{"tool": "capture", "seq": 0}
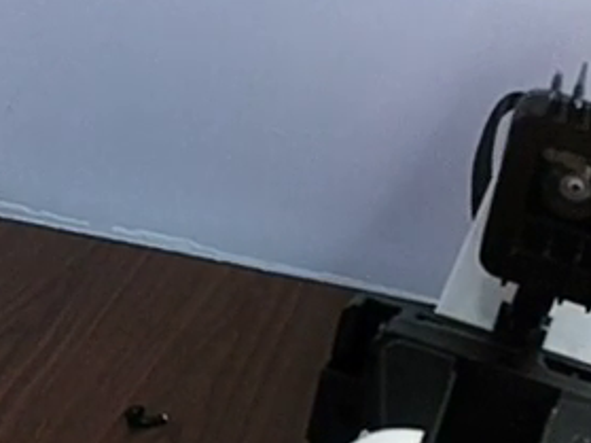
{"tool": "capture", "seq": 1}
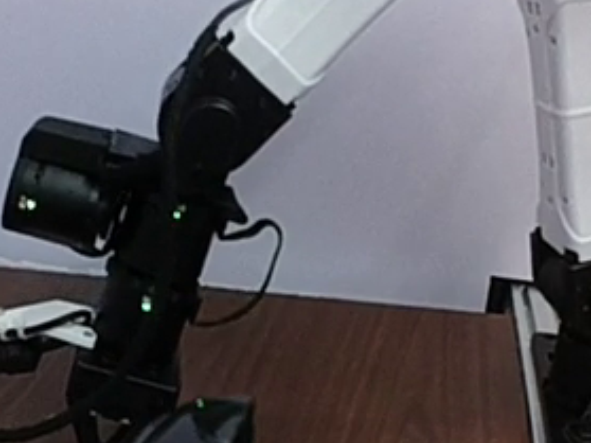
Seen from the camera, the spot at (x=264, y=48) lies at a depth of 0.37 m.
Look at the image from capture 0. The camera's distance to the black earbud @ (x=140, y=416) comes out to 0.53 m.
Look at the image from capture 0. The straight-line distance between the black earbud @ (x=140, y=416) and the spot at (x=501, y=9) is 0.47 m.
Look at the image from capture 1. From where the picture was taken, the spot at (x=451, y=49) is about 0.67 m away.
